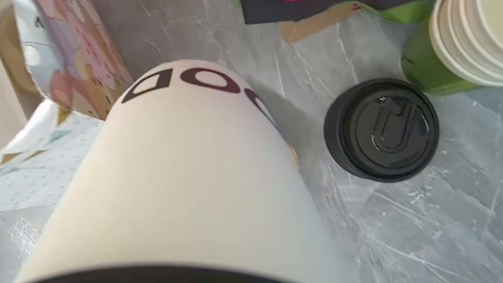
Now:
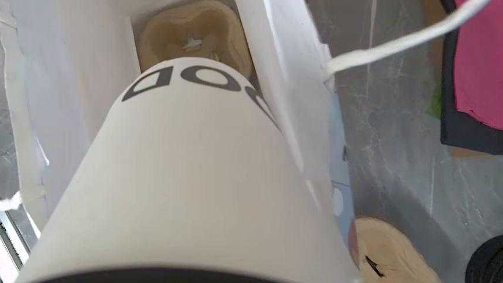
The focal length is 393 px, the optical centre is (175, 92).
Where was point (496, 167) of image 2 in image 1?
[325, 38]
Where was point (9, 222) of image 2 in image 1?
out of view
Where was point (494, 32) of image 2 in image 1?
out of view
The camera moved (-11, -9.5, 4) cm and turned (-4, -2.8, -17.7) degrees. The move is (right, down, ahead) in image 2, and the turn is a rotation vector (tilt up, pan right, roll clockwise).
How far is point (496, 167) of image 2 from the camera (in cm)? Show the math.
Same point in image 1: (325, 38)
Lens distortion: small
Without the rotation = (325, 38) rotated by (4, 2.8, 17.7) degrees = (362, 62)
Disparity in x = 362 - 496 = -134 px
Pixels from centre = 362 - 175 = 187 px
Depth = (focal length * move right - pixels from centre * move ahead) / disparity = (393 * (-11) - 187 * 4) / (-134) = (-4323 - 748) / (-134) = -5071 / (-134) = 37.8 cm
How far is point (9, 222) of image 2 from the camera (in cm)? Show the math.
Same point in image 1: out of view, so can't triangulate
Estimated depth: about 43.7 cm
